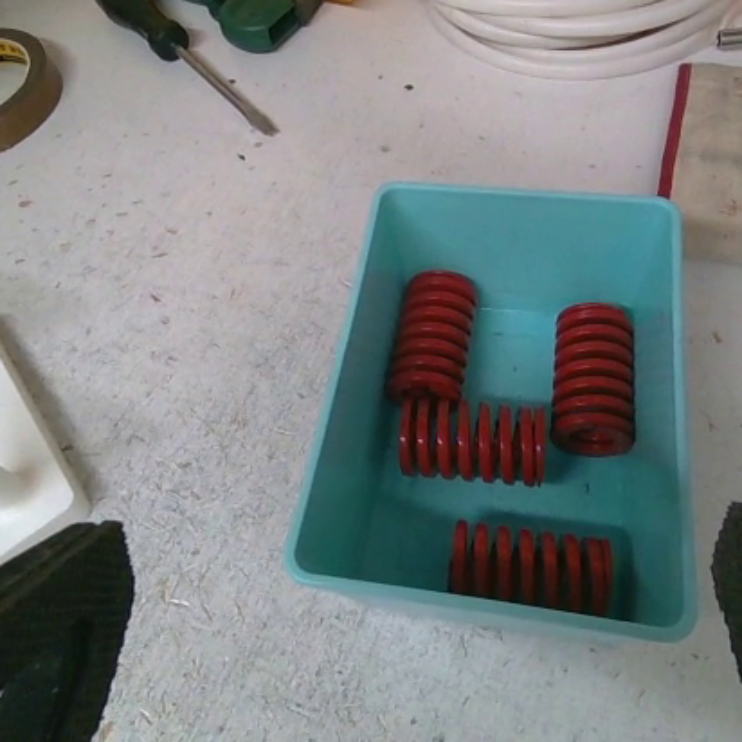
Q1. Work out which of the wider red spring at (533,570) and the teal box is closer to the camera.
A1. The wider red spring.

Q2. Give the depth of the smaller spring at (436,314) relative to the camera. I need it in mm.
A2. 274mm.

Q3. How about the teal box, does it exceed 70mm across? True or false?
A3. True.

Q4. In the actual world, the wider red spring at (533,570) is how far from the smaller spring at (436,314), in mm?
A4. 100mm.

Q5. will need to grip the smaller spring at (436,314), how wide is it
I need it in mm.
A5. 28mm.

